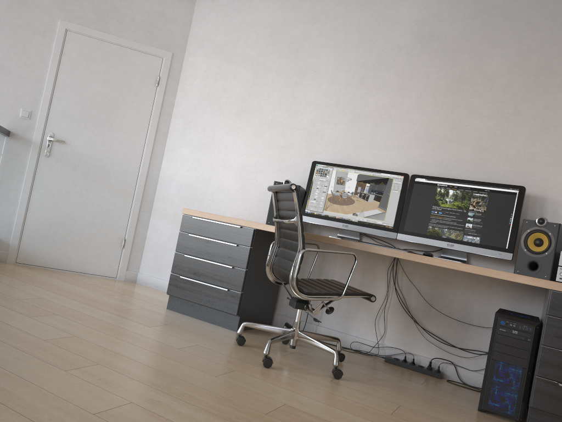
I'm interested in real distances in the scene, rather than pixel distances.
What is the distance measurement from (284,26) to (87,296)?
8.66 feet

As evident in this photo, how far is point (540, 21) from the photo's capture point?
318 centimetres

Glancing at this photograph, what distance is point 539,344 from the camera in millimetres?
2543

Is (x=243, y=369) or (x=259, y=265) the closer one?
(x=243, y=369)

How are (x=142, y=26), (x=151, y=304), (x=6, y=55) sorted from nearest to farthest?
(x=151, y=304) < (x=6, y=55) < (x=142, y=26)

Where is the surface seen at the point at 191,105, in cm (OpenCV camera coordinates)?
(-81, -96, 441)

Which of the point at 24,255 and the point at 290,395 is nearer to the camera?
the point at 290,395

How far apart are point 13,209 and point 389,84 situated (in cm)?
324

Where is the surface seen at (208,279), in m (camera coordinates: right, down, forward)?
(-0.50, 0.48, 3.38)

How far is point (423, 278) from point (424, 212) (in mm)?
458

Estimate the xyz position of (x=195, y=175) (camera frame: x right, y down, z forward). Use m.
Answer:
(-0.76, -0.31, 4.30)

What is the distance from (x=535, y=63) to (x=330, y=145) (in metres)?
1.47

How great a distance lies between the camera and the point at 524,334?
250 cm

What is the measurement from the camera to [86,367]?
2.06m

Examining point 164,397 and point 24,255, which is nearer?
point 164,397

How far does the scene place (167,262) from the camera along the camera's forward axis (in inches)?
170

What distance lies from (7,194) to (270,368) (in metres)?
2.90

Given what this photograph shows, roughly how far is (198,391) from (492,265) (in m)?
2.06

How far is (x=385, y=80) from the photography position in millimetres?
3605

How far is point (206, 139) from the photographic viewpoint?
4.29 meters

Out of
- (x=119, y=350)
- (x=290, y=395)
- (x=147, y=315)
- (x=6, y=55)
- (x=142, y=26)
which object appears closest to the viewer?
(x=290, y=395)

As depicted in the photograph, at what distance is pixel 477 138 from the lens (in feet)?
10.7

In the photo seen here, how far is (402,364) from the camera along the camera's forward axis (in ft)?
10.6
